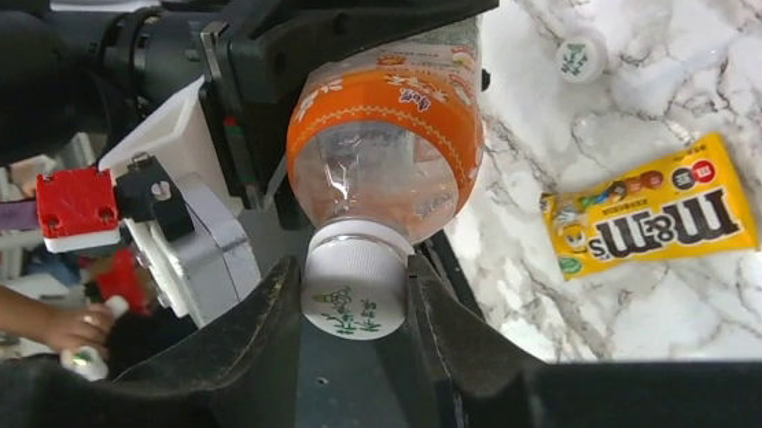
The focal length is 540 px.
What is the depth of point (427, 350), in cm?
8.2
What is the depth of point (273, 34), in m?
0.175
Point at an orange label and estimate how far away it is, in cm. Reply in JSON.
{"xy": [386, 99], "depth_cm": 16.7}
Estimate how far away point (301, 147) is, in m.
0.169
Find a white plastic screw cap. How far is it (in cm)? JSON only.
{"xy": [352, 294], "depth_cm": 13.3}
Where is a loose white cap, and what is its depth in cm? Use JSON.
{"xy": [580, 55], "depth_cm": 33.8}
